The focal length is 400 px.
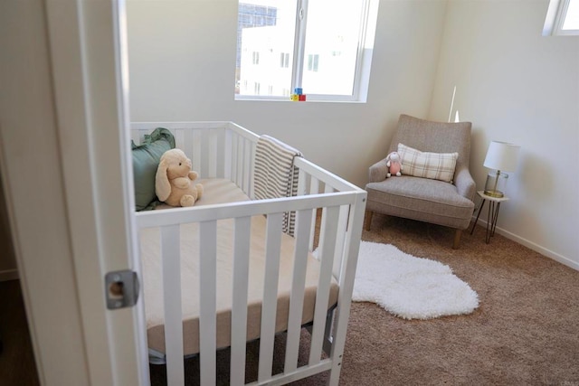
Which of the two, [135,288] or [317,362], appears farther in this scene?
[317,362]

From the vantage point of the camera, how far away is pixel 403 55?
3480 millimetres

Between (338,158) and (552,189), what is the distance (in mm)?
1615

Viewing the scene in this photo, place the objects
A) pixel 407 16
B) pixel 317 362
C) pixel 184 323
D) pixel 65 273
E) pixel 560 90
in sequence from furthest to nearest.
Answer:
pixel 407 16 → pixel 560 90 → pixel 317 362 → pixel 184 323 → pixel 65 273

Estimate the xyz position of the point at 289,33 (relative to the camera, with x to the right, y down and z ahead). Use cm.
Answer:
(0, -125, 314)

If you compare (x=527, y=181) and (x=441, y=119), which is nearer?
(x=527, y=181)

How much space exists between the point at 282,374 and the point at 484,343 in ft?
3.58

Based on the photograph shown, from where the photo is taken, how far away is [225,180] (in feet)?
8.12

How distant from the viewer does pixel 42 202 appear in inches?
16.8

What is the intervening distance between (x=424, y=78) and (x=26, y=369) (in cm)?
363

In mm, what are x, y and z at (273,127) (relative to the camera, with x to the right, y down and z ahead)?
(-124, -518, 3127)

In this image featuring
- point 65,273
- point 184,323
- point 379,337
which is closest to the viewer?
point 65,273

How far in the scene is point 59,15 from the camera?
0.38 metres

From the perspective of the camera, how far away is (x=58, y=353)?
1.60 feet

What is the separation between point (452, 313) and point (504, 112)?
1.80 meters

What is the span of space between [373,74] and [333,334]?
250 cm

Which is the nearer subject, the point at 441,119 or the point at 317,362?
the point at 317,362

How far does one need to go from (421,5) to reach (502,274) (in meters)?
2.29

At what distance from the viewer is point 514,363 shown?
1799 millimetres

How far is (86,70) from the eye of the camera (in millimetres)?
410

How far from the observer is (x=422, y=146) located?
3443 mm

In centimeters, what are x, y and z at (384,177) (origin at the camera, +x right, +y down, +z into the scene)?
(75, -12, 315)

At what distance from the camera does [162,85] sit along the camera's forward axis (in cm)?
263
